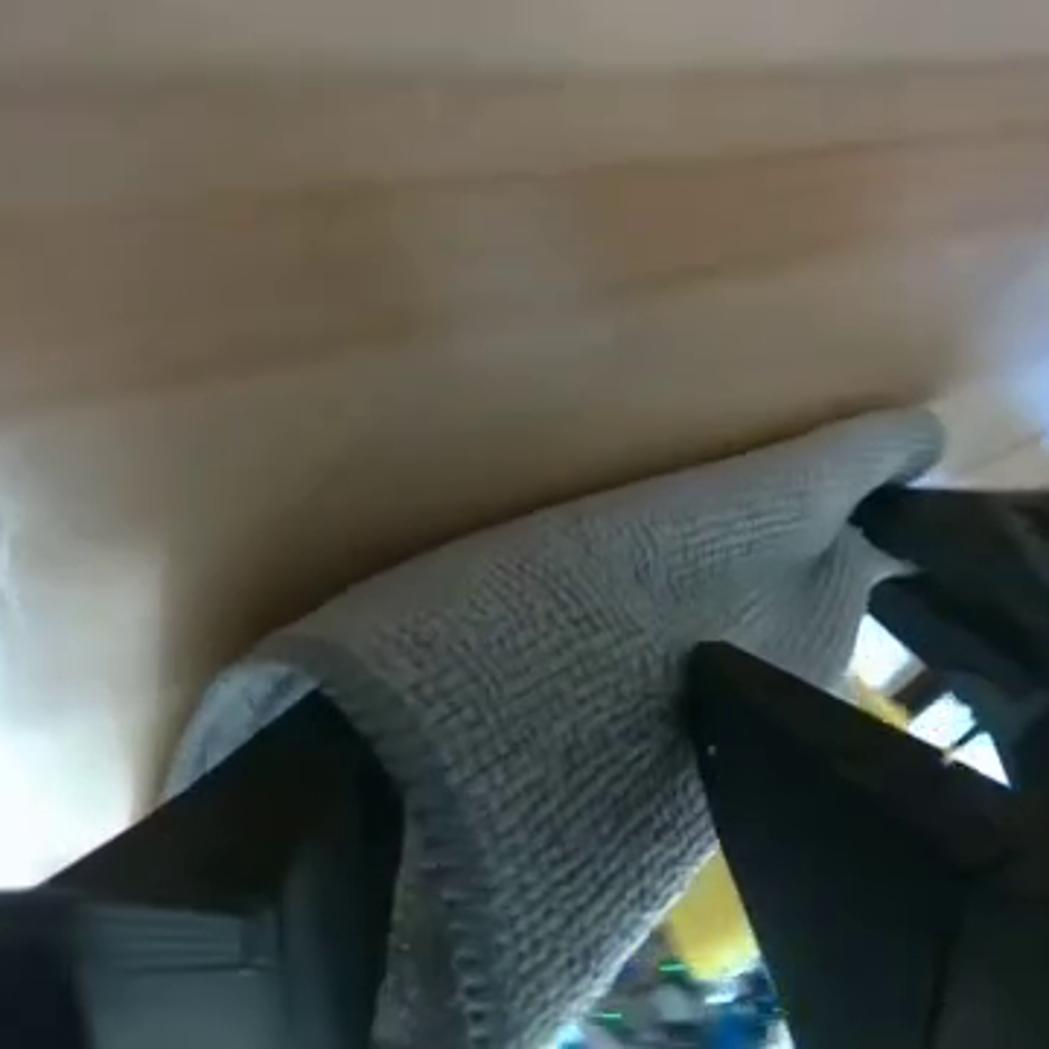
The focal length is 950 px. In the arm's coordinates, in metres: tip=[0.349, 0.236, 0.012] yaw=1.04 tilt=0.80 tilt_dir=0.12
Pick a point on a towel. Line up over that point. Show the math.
Towel: at (531, 732)
Where the gripper would land: (578, 687)
Error right in the picture ≈ -0.011 m
Error up in the picture ≈ 0.015 m (measured in the arm's xy plane; from this camera angle, the point appears below the landing spot)
Picture right, in the arm's axes = (cos(yaw), sin(yaw)) = (cos(1.04), sin(1.04)) = (0.506, 0.862)
Picture up, in the arm's axes = (-sin(yaw), cos(yaw)) = (-0.862, 0.506)
Move = error right * picture right + error up * picture up = -0.011 * (0.506, 0.862) + 0.015 * (-0.862, 0.506) = (-0.018, -0.002) m
Target = tip + move = (0.349, 0.236) + (-0.018, -0.002) = (0.331, 0.234) m
Length of the move = sqrt((-0.018)^2 + (-0.002)^2) = 0.018 m
Lined up before the move (within 0.02 m)? 0.018 < 0.02, so yes
